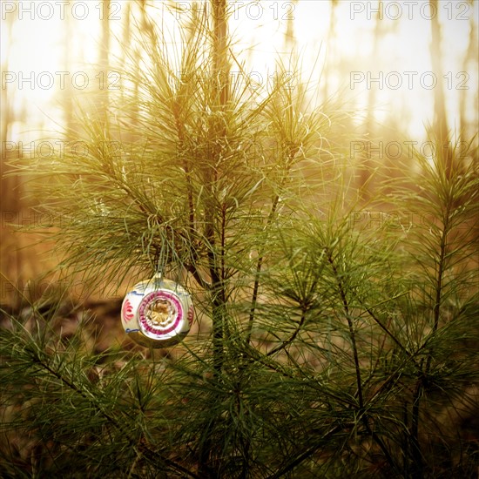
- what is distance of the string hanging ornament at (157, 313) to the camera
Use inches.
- 31.2 in
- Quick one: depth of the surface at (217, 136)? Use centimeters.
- 77.4 cm
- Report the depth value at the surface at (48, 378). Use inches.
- 32.2 in
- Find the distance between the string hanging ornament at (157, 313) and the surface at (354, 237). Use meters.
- 0.192 m
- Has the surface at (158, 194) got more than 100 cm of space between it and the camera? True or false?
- false
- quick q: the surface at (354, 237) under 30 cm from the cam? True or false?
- false
